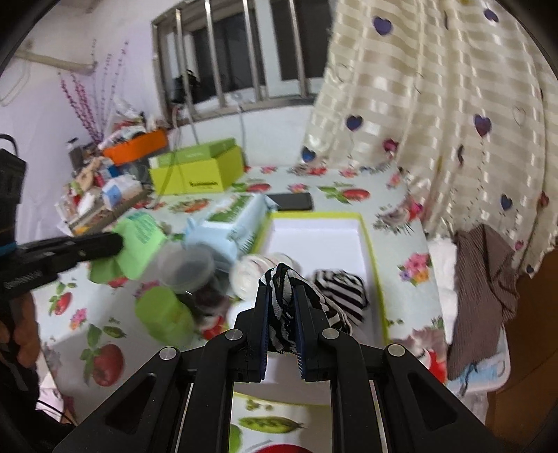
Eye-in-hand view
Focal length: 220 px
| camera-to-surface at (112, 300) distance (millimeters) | 270 |
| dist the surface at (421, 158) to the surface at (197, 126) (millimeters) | 736 |
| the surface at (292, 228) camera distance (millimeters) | 370 |
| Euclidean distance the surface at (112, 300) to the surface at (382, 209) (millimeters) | 525 |
